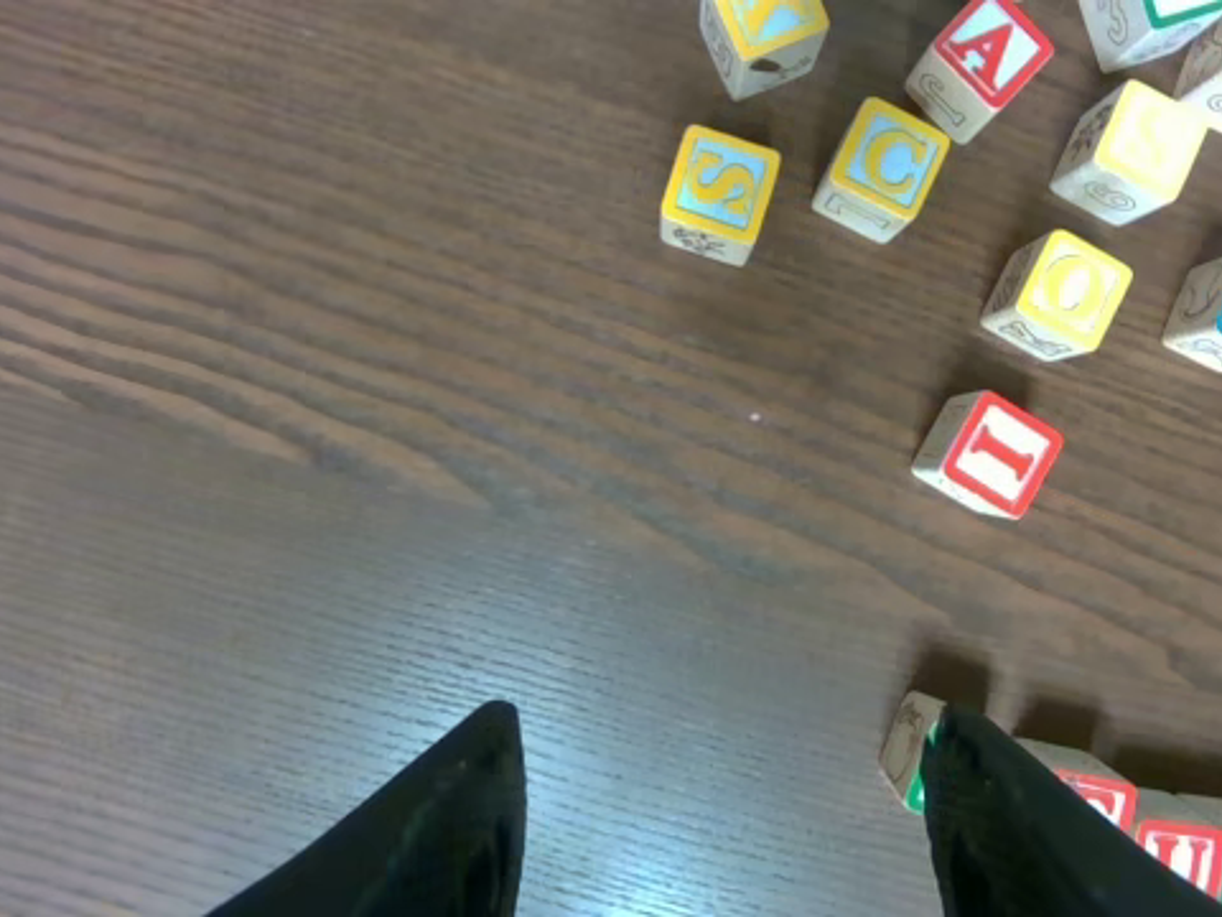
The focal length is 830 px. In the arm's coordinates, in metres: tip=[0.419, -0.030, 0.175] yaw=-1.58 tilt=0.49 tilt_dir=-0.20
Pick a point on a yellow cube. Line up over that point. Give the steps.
Yellow cube: pixel (721, 187)
Going straight down, the gripper lands at: (660, 573)
Offset right in the image ~ 0.016 m
Offset up in the image ~ 0.119 m
Image right, in the arm's axes = (cos(yaw), sin(yaw)) = (cos(-1.58), sin(-1.58)) = (-0.009, -1.000)
Image up, in the arm's axes = (-sin(yaw), cos(yaw)) = (1.000, -0.009)
Move = offset right * image right + offset up * image up = 0.016 * (-0.009, -1.000) + 0.119 * (1.000, -0.009) = (0.119, -0.017) m
Target = tip + move = (0.419, -0.030) + (0.119, -0.017) = (0.538, -0.047) m
Distance to move = sqrt(0.119**2 + (-0.017)**2) = 0.120 m
Lined up to begin with (within 0.02 m)? 0.120 >= 0.02, so no
